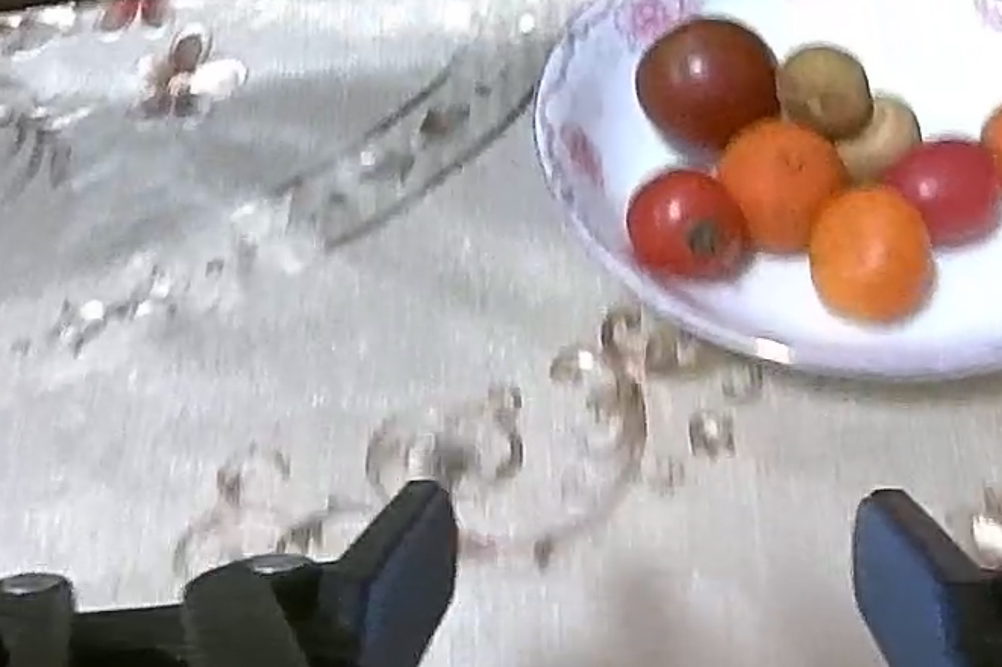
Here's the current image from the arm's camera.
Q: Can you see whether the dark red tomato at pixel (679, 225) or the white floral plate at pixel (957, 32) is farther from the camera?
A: white floral plate
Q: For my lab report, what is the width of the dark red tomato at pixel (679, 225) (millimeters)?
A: 29
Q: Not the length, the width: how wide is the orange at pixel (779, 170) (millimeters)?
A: 29
